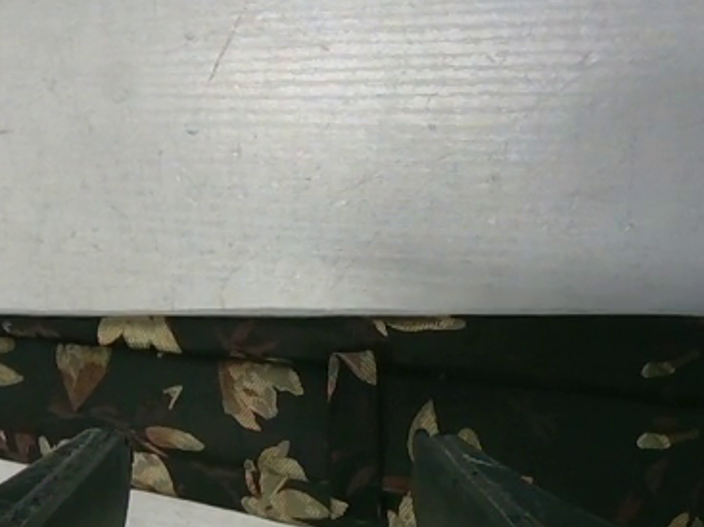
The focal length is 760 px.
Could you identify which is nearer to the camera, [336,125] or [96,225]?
[336,125]

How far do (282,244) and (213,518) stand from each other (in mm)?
95

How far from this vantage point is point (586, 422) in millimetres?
187

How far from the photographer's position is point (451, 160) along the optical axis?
19.6 centimetres

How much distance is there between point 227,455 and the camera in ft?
0.703

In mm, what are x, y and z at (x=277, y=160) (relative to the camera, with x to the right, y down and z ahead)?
(-21, -28, 209)

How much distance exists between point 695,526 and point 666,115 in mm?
96

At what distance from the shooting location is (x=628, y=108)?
0.599 feet

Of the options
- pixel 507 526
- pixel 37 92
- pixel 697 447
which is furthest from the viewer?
pixel 37 92

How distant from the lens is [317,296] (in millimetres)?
213

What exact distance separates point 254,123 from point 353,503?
10.8 cm

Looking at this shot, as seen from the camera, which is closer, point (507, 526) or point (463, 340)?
point (507, 526)

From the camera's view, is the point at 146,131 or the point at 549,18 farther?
the point at 146,131

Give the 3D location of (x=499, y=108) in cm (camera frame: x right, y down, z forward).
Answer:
(3.5, -3.7, 19.0)

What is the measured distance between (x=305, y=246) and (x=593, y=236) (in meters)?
0.074

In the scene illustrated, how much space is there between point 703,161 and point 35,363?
196 mm

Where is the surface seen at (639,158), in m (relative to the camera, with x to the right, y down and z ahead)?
(0.066, -0.024, 0.184)

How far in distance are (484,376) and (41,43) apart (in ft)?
0.530

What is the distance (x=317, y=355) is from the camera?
206 millimetres

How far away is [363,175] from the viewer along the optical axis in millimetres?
203

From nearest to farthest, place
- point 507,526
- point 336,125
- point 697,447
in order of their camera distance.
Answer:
point 507,526, point 697,447, point 336,125

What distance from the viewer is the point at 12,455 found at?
0.824 feet

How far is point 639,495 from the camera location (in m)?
0.185
